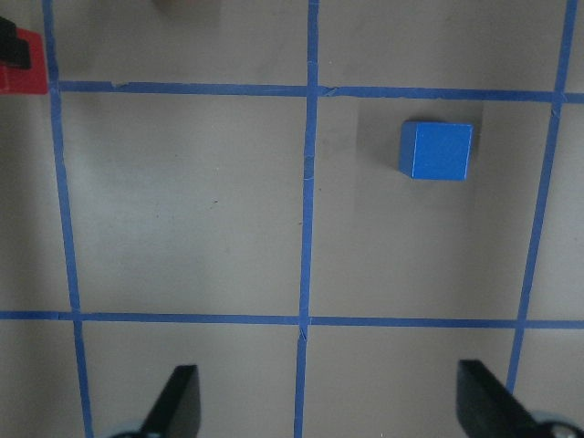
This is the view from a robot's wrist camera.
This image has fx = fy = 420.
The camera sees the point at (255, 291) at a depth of 17.9 inches.
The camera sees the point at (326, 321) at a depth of 18.2 inches.
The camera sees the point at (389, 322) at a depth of 18.3 inches.
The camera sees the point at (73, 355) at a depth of 18.6 inches.
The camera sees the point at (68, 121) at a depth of 16.2 inches.
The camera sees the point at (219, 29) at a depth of 15.5 inches.
